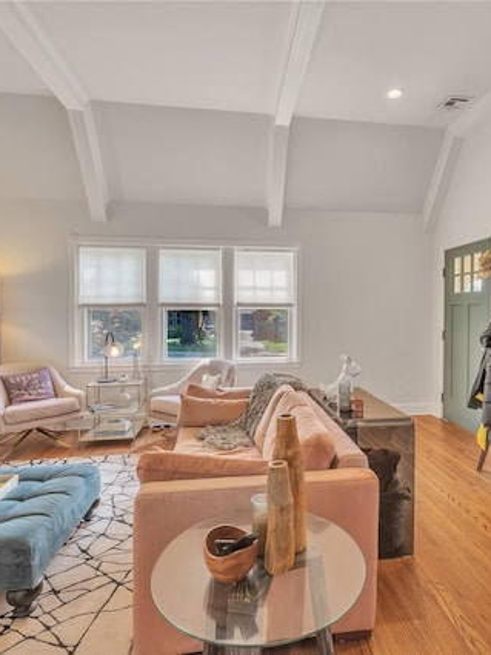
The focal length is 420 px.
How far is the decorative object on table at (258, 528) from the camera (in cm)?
124.3
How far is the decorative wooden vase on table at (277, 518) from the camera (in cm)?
117.6
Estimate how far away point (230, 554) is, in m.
1.13
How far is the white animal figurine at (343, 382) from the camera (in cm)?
250.9
